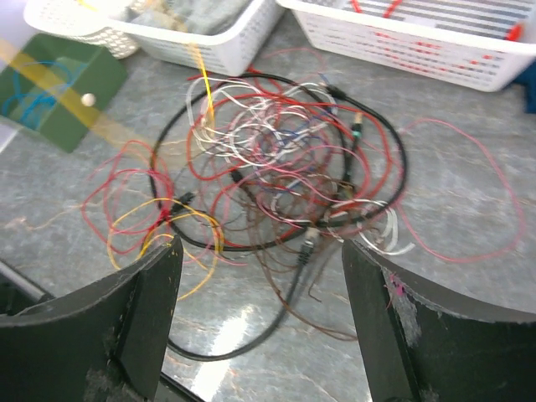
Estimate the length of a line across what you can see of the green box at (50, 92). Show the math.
True span ≈ 18.9 cm
Edge pixels: (26, 126), (87, 44)
Span in pixels = sqrt((87 - 26)^2 + (126 - 44)^2) = 102 px
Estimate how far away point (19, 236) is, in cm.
50.3
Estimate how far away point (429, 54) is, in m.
0.397
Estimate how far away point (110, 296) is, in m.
0.085
